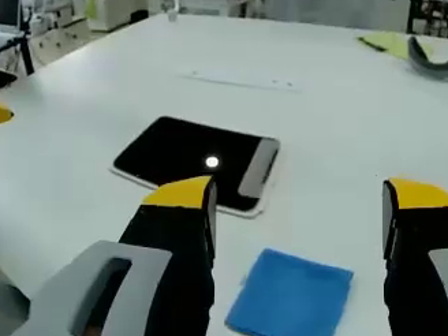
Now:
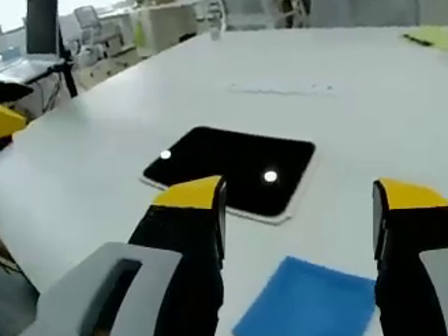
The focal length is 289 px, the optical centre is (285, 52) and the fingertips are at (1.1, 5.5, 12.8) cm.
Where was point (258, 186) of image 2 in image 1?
[230, 180]
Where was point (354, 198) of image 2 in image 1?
[322, 194]
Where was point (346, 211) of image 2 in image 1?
[313, 206]
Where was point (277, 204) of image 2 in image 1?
[250, 198]
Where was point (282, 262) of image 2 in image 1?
[260, 254]
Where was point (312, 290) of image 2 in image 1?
[293, 281]
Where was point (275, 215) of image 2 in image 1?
[248, 209]
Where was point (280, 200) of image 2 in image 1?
[252, 194]
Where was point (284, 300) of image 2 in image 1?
[268, 290]
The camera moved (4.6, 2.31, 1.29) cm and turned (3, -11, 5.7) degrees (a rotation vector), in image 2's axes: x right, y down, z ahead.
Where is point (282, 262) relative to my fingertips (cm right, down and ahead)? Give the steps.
Same point in image 1: (260, 254)
Lens distortion: large, but it has little effect on this depth
Without the rotation = (260, 254) rotated by (-3, 11, -5.7) degrees = (338, 278)
Disparity in x = 338 − 282 = 56 px
Pixels from centre = 338 − 285 = 53 px
Depth = (focal length × move right − pixels from centre × move ahead) ÷ disparity = (289 × 4.6 − 53 × 1.29) ÷ 56 = (1329.4 − 68.37) ÷ 56 = 1261.03 ÷ 56 = 22.5 cm
Right of the camera ≈ -0.3 cm
Down from the camera ≈ 20.4 cm
Offset = (right, down, depth) − fingertips = (-0.3, 20.4, 22.5) − (1.1, 5.5, 12.8) = (-1.4, 14.9, 9.7) cm
Between the fingers? no
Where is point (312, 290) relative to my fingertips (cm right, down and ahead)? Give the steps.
Same point in image 1: (293, 281)
Lens distortion: large, but it has little effect on this depth
Without the rotation = (293, 281) rotated by (-3, 11, -5.7) degrees = (377, 310)
Disparity in x = 377 − 312 = 65 px
Pixels from centre = 377 − 285 = 92 px
Depth = (focal length × move right − pixels from centre × move ahead) ÷ disparity = (289 × 4.6 − 92 × 1.29) ÷ 65 = (1329.4 − 118.68) ÷ 65 = 1210.72 ÷ 65 = 18.6 cm
Right of the camera ≈ 2.3 cm
Down from the camera ≈ 20.7 cm
Offset = (right, down, depth) − fingertips = (2.3, 20.7, 18.6) − (1.1, 5.5, 12.8) = (1.2, 15.2, 5.8) cm
Between the fingers? no
